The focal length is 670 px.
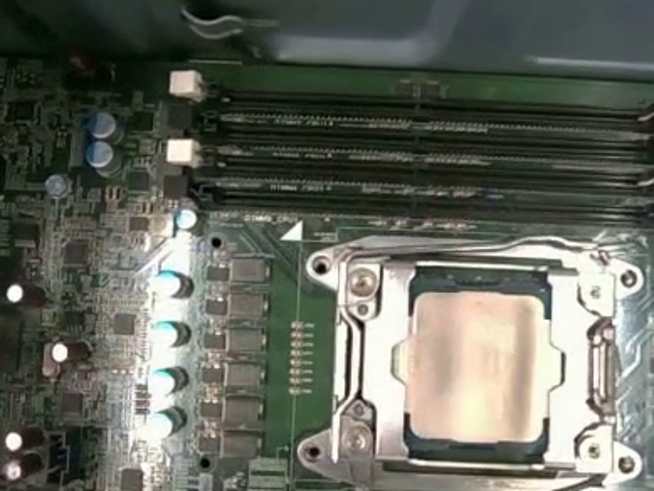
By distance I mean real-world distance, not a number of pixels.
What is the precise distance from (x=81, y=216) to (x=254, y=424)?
0.08 metres

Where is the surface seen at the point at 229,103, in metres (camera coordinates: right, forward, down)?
(-0.029, 0.204, -0.043)

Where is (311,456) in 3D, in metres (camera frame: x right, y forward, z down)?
(-0.004, 0.196, 0.063)

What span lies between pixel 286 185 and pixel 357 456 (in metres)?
0.08

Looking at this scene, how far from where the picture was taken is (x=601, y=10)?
6.74 inches

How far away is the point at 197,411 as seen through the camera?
19.7cm

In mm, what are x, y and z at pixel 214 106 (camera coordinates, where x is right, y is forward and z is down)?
(-34, 202, -41)

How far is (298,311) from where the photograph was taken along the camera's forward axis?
201 millimetres

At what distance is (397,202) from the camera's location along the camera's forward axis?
0.20 m

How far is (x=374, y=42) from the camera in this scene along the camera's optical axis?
0.20m

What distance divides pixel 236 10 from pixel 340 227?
69 millimetres

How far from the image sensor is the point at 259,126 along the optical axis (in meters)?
0.20

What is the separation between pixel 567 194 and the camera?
0.20 metres

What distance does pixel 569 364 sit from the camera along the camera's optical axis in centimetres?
19.1

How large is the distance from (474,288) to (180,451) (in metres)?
0.10

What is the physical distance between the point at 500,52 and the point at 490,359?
9.1 centimetres

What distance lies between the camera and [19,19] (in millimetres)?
173

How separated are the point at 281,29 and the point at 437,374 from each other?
0.365ft
